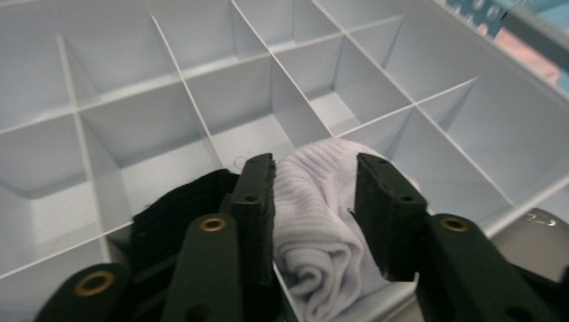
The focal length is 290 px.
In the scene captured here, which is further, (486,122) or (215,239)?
(486,122)

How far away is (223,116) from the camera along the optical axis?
21.9 centimetres

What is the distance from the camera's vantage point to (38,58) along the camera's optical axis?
196mm

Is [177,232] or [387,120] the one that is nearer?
[177,232]

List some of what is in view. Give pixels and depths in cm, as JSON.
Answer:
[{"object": "black sock", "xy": [168, 212], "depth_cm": 11.9}, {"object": "white sock", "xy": [322, 222], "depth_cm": 11.0}]

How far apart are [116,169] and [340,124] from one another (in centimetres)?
16.8

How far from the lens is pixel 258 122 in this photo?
23.3cm

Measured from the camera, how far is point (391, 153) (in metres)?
0.216

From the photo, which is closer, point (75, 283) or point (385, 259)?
point (75, 283)

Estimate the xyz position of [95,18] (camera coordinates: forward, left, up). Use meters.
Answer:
(0.198, 0.129, 0.098)

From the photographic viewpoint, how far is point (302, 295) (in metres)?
0.120

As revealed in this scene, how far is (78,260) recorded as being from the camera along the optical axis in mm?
130

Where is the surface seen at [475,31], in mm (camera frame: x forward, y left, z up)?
(189, -126, 84)

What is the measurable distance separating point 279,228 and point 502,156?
0.593ft

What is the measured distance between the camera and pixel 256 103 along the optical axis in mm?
227

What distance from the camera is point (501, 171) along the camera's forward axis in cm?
20.2

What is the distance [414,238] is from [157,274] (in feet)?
0.199

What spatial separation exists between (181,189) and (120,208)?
0.224ft
